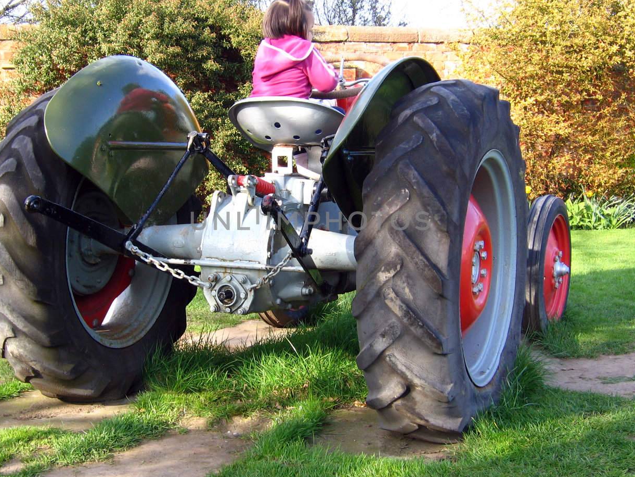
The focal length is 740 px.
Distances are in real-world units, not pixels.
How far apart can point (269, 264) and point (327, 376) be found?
713 millimetres

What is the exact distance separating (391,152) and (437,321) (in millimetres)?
612

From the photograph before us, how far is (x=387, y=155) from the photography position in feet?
8.67

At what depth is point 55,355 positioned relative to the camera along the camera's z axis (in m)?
2.97

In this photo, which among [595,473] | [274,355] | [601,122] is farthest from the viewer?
[601,122]

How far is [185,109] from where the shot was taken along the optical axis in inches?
137

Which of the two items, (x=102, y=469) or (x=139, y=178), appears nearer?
(x=102, y=469)

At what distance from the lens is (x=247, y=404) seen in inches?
127

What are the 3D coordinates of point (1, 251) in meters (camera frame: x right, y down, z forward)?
(-1.23, 0.05, 2.88)

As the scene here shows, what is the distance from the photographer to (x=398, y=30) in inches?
421

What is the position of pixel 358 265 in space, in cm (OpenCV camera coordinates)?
(14, 9, 259)

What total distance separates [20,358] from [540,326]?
280 cm

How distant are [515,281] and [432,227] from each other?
3.38 feet

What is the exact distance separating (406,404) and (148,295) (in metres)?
1.55

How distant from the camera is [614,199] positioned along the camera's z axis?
35.4 feet

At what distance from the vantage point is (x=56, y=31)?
933 cm

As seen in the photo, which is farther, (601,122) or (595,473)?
(601,122)

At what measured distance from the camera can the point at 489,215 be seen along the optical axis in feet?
11.2

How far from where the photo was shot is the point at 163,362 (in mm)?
3464

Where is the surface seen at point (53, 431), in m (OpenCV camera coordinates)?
(-1.02, 0.75, 2.90)

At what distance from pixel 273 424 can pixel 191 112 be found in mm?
1504

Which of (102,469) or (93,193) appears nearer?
(102,469)

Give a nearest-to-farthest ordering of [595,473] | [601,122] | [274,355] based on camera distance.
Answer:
[595,473] → [274,355] → [601,122]
